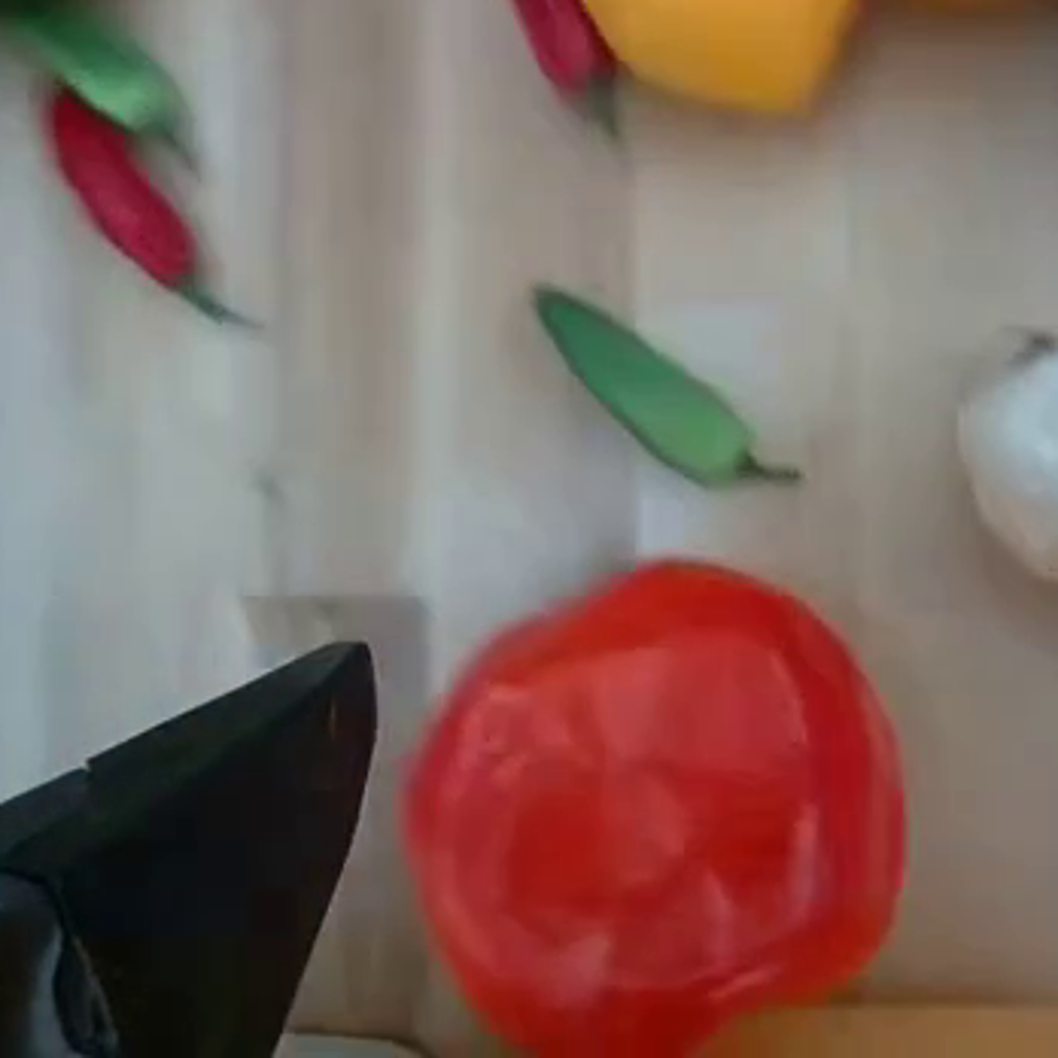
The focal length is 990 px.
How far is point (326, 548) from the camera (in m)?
0.208
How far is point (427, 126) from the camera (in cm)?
20.9
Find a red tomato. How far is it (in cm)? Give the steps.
Position in the image: (658, 804)
Opposite edges: (430, 926), (879, 709)
Size in the image = sqrt((879 - 430)^2 + (926 - 709)^2) = 499 px
Physical size ≈ 7.7 cm
Distance from the camera = focal length * physical size / size in the image = 990 * 7.7 / 499 = 15.3 cm
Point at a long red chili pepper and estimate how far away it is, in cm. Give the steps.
Position in the image: (132, 211)
Opposite edges: (55, 93), (192, 302)
Size in the image = sqrt((192 - 55)^2 + (302 - 93)^2) = 250 px
Physical size ≈ 5.4 cm
Distance from the camera = focal length * physical size / size in the image = 990 * 5.4 / 250 = 21.4 cm
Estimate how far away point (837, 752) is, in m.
0.147
